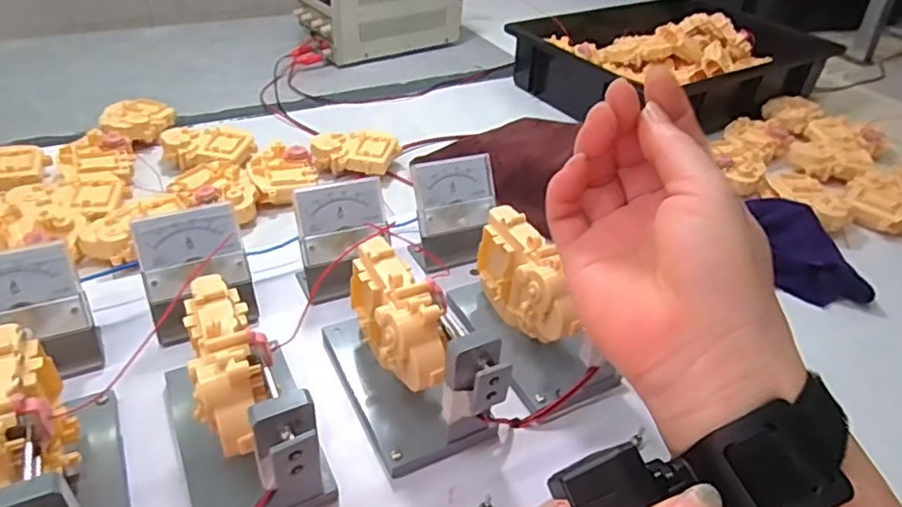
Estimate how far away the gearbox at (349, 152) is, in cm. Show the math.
Opposite edges: (310, 152), (401, 152)
Actual span ≈ 10.6 cm
Span in the image = 401 - 310 = 91 px
Focal length ≈ 610 px
Distance from the camera = focal length · actual span / span in the image = 610 · 10.6 / 91 = 71.1 cm
